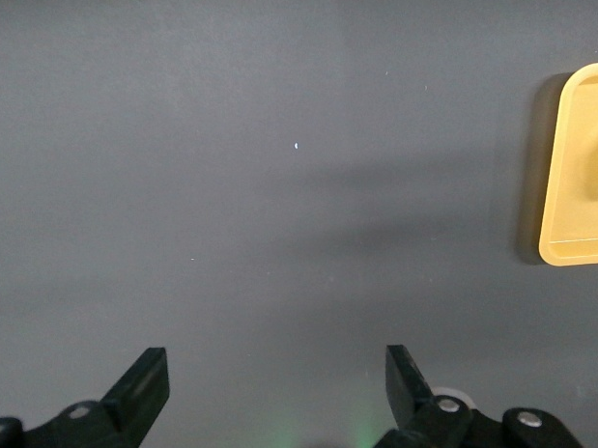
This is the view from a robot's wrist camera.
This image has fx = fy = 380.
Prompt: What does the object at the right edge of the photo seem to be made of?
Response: It seems to be made of smooth plastic.

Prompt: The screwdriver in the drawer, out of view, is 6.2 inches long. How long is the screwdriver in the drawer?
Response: 6.2 inches

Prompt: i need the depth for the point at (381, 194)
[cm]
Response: The point at (381, 194) appears at a camera distance of 51.1 cm.

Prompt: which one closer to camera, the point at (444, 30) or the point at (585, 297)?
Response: In this photo, of the point at (444, 30) and the point at (585, 297), the one closer to the camera is the point at (444, 30).

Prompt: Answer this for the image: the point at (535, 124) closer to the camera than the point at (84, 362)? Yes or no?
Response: Yes.

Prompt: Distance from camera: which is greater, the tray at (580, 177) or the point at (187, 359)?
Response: Out of the tray at (580, 177) and the point at (187, 359), the one further from the camera is the point at (187, 359).

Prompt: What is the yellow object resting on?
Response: A grey surface

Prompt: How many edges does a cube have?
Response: 12 edges

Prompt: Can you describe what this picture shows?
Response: A plain grey surface with a yellow tray partly in view at the right and two black gripper fingers reaching in from the bottom.

